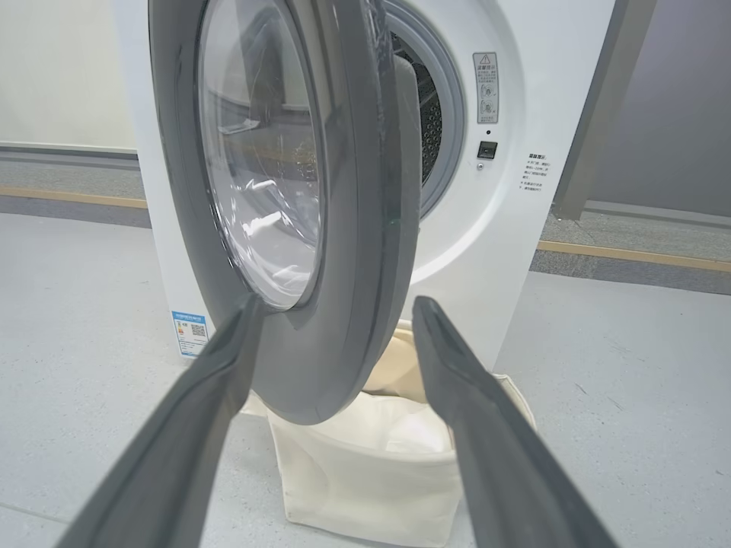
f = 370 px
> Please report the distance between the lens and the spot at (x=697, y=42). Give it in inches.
It's 45.7 in away.
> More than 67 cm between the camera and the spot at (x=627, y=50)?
Yep
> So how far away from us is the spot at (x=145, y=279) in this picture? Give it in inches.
40.5 in from the camera.
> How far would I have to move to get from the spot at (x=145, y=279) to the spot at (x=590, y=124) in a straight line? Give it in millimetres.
My estimate is 1532 mm.
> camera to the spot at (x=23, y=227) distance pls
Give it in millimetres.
It's about 1241 mm away.
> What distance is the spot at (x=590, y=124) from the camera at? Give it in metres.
It's about 1.284 m away.
